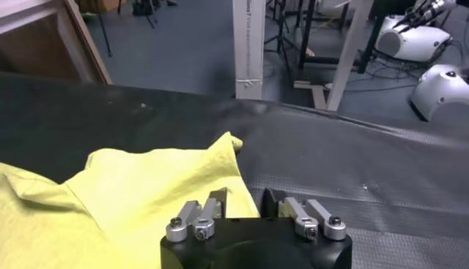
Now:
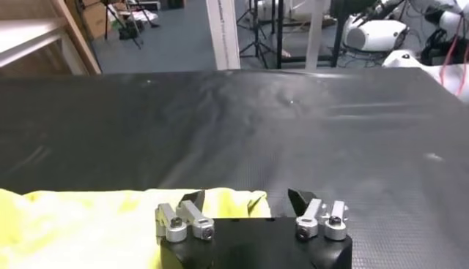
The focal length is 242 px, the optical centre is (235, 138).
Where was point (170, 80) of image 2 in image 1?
[173, 109]
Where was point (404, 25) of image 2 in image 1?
[447, 35]
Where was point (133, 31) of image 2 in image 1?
[147, 7]
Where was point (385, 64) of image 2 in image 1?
[423, 79]
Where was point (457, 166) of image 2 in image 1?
out of view
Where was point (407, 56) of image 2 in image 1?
[453, 74]
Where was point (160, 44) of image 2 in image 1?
[175, 25]
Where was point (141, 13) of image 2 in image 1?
out of view
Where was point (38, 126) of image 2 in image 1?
out of view
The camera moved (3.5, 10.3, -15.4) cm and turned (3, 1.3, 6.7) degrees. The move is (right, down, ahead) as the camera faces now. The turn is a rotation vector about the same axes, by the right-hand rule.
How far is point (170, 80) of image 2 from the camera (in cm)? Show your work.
Match in image 1: (173, 109)
Lens distortion: small
With the camera's turn undone = (173, 109) rotated by (-3, -1.3, -6.7) degrees = (165, 129)
Disparity in y = 129 - 80 = 49 px
Pixels from centre = 129 - 138 = -9 px
Depth = (focal length × move down - pixels from centre × move ahead) / disparity = (242 × 10.3 - (-9) × (-15.4)) / 49 = (2492.6 - 138.6) / 49 = 2354 / 49 = 48.0 cm
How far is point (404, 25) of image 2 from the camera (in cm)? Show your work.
Match in image 1: (447, 35)
Lens distortion: small
With the camera's turn undone = (447, 35) rotated by (-3, -1.3, -6.7) degrees = (421, 29)
Disparity in x = 421 - 404 = 17 px
Pixels from centre = 421 - 235 = 186 px
Depth = (focal length × move right - pixels from centre × move ahead) / disparity = (242 × 3.5 - 186 × (-15.4)) / 17 = (847 - (-2864.4)) / 17 = 3711.4 / 17 = 218.3 cm
